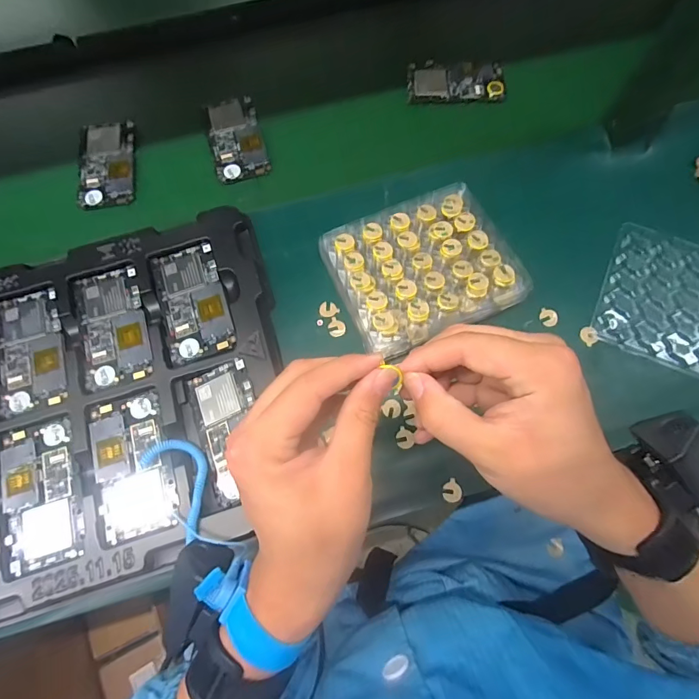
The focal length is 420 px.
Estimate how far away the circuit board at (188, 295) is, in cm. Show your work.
Edges: (180, 248), (205, 358)
Real size ~ 11.5 cm
Size in the image = sqrt((205 - 180)**2 + (358 - 248)**2) = 113 px
Distance from the camera = focal length * real size / size in the image = 420 * 11.5 / 113 = 42.7 cm
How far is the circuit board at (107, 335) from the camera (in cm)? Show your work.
Edges: (98, 271), (120, 384)
Real size ~ 11.7 cm
Size in the image = sqrt((120 - 98)**2 + (384 - 271)**2) = 115 px
Distance from the camera = focal length * real size / size in the image = 420 * 11.7 / 115 = 42.7 cm
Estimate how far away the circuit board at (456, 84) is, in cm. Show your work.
Edges: (407, 82), (505, 82)
Real size ~ 12.6 cm
Size in the image = 505 - 407 = 98 px
Distance from the camera = focal length * real size / size in the image = 420 * 12.6 / 98 = 54.0 cm
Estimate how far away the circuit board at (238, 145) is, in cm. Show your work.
Edges: (225, 101), (245, 180)
Real size ~ 10.1 cm
Size in the image = sqrt((245 - 225)**2 + (180 - 101)**2) = 81 px
Distance from the camera = focal length * real size / size in the image = 420 * 10.1 / 81 = 52.4 cm
